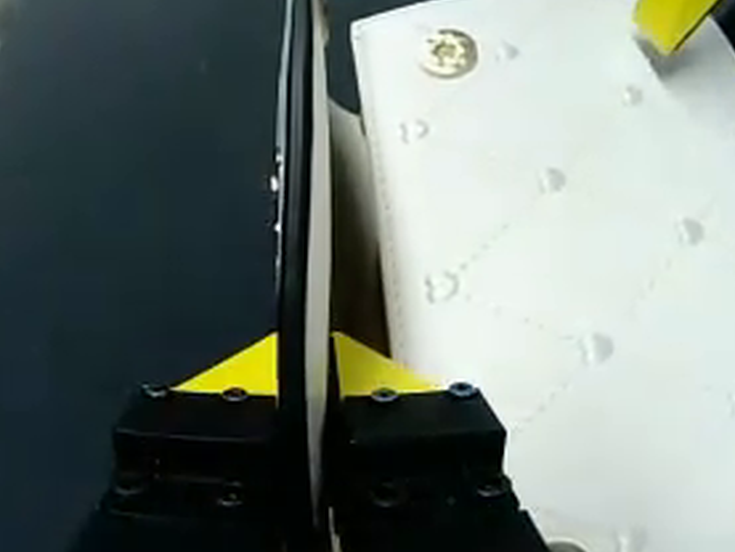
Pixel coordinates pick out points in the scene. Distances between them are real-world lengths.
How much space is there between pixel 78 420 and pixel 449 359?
0.575 ft

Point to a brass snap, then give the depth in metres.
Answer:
(452, 54), 0.184 metres

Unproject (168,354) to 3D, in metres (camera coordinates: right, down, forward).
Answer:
(-0.082, 0.036, 0.227)

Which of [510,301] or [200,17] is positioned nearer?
[510,301]

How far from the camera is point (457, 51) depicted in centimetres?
18.3

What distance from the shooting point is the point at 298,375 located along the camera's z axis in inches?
3.81

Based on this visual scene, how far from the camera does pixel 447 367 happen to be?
0.138 meters

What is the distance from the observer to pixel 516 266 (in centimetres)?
15.1

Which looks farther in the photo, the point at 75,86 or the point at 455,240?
the point at 75,86

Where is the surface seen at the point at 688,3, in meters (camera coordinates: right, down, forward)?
(0.104, -0.077, 0.140)

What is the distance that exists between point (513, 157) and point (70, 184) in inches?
9.48

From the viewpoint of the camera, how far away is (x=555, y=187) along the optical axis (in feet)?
0.523

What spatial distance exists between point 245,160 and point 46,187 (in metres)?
0.132

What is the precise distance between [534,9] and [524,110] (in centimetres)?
4.6

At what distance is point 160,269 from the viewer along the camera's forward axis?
0.245 metres

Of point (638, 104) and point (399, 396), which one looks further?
point (638, 104)

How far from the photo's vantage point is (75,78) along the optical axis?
1.055ft

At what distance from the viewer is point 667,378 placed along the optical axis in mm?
126
